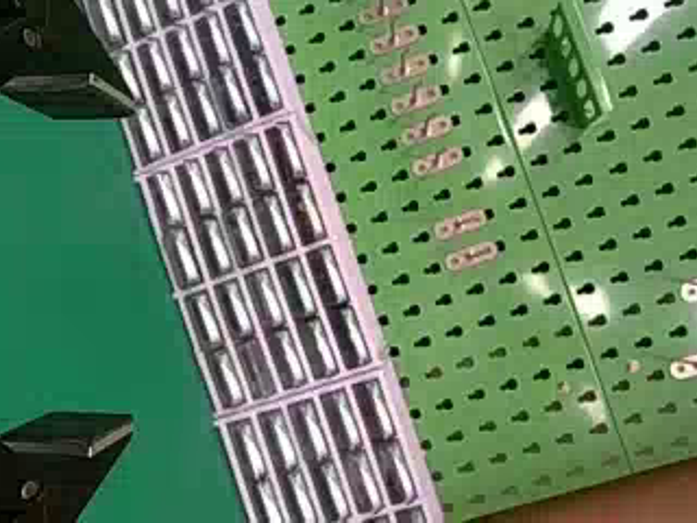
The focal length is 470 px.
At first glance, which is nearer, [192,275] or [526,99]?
[192,275]

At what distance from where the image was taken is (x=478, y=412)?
2.292 feet

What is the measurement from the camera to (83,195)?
1.689 ft

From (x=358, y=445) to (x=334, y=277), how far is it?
204 millimetres

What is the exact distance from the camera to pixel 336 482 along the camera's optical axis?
56.4cm

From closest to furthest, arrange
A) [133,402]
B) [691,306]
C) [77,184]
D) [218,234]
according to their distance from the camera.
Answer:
[133,402] < [77,184] < [218,234] < [691,306]

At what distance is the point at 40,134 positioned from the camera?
1.601 ft

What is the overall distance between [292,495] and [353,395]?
0.478ft

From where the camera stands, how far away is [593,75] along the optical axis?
61.2cm

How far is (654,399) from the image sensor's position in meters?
0.663

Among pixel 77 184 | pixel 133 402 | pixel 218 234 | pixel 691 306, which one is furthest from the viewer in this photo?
pixel 691 306

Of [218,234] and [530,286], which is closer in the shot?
[218,234]

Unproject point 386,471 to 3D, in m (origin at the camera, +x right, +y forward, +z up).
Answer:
(0.046, 0.559, -0.252)

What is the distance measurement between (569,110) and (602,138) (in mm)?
63

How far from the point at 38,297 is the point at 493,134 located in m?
0.608

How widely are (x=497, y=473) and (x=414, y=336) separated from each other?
238 millimetres

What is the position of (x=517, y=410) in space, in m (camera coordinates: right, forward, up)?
(0.250, 0.691, -0.221)

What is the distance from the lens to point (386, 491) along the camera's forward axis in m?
0.557

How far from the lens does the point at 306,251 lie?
22.76 inches

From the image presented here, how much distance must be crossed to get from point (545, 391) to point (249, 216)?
0.490 m

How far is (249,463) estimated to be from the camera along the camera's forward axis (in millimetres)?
578

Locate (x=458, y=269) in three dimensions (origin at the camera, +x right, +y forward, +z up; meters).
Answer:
(0.165, 0.704, -0.012)

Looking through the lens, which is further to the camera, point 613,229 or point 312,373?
point 613,229
